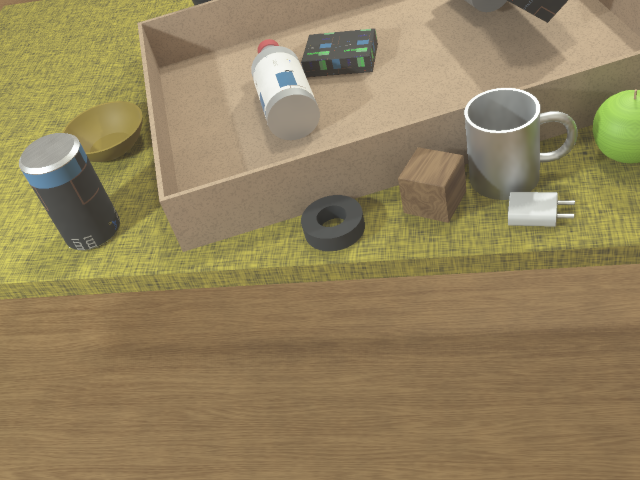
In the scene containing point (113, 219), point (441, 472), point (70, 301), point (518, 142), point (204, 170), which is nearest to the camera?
point (518, 142)

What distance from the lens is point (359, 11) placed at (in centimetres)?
111.8

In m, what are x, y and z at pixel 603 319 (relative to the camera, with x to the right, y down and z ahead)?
(0.601, 0.169, 1.636)

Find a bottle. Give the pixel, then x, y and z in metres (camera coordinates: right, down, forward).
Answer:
(284, 92), at (-0.041, -0.171, 0.895)

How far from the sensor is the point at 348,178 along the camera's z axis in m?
0.822

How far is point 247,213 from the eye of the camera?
822 mm

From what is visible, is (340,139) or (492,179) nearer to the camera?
(492,179)

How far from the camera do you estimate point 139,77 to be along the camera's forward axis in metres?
1.116

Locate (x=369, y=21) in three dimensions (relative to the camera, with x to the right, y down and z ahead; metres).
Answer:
(0.070, -0.310, 1.093)

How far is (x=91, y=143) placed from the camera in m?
1.010

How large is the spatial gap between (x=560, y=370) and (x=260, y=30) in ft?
3.045

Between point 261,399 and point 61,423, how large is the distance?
46.1 cm

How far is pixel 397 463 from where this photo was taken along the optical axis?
1.498 meters

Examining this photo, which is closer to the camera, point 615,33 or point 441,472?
point 615,33

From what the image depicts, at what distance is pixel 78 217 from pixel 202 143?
0.200 metres

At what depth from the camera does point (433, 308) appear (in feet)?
5.730

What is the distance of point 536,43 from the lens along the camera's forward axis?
3.198ft

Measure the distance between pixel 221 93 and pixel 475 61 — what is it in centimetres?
33.6
